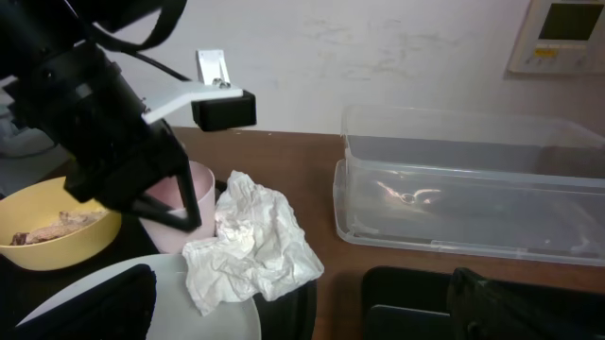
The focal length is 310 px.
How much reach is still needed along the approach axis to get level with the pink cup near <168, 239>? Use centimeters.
15.9 centimeters
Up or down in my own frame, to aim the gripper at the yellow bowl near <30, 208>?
Down
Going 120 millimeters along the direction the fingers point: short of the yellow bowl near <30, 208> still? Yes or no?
Yes
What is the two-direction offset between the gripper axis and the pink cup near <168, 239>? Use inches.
Left by 4.8 inches and down by 4.2 inches
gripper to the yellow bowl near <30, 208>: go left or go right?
Left
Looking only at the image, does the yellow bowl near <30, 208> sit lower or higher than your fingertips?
Higher
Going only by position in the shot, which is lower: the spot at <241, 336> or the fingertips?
The spot at <241, 336>
